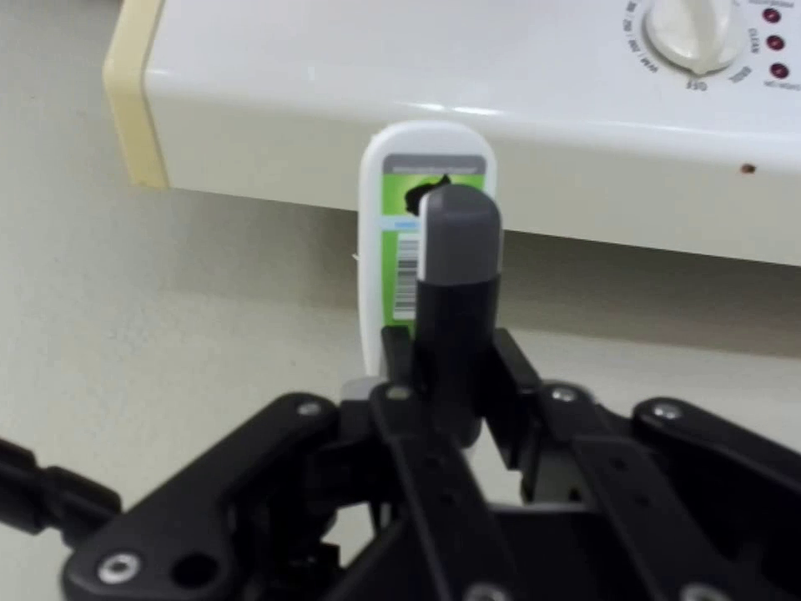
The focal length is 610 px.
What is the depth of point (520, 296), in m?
0.49
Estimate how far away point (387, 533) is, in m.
0.09
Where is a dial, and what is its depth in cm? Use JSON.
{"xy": [697, 34], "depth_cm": 30.1}
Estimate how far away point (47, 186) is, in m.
0.55
